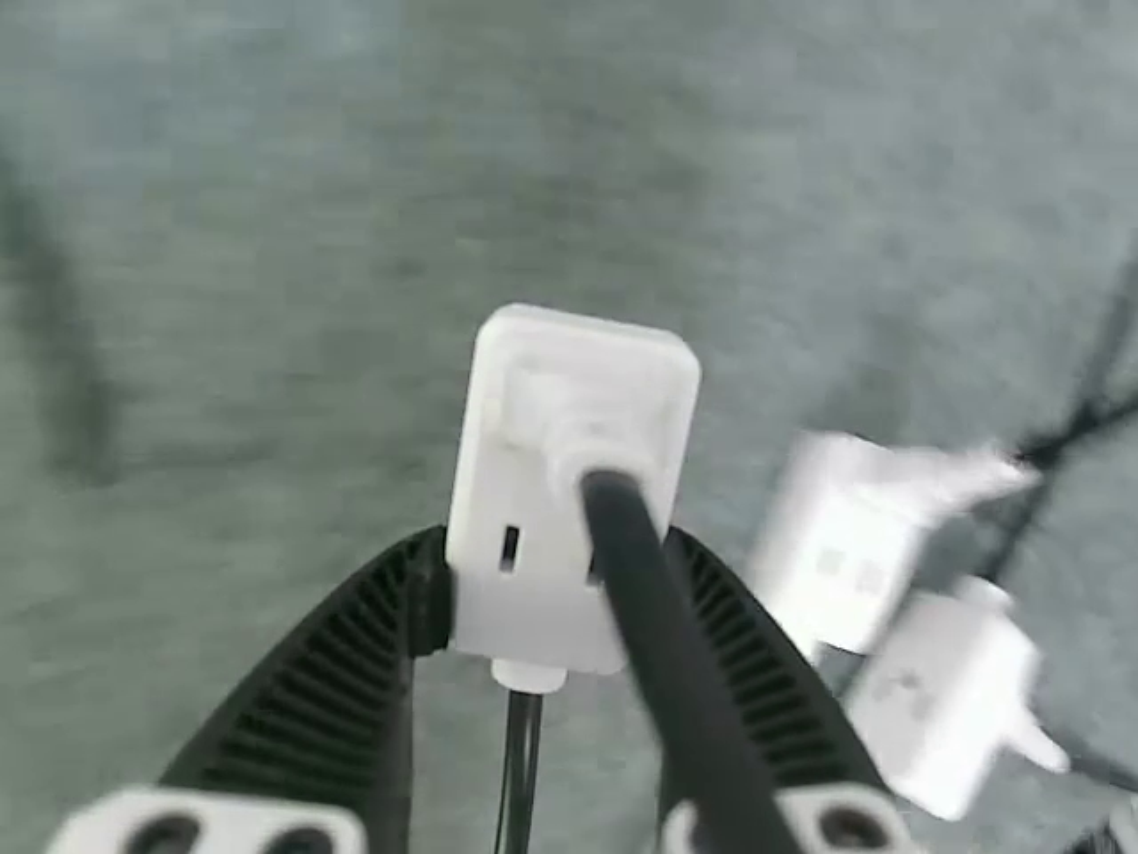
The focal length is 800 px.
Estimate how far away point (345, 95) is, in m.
0.19
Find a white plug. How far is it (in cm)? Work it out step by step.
Location: (523, 555)
Edge pixels: (526, 691), (595, 319)
Apparent size = √((595 - 526)² + (691 - 319)²) = 378 px
Actual size ≈ 5.7 cm
Depth = focal length · actual size / apparent size = 800 · 5.7 / 378 = 12.1 cm
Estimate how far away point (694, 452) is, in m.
0.21
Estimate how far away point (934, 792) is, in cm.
18.7
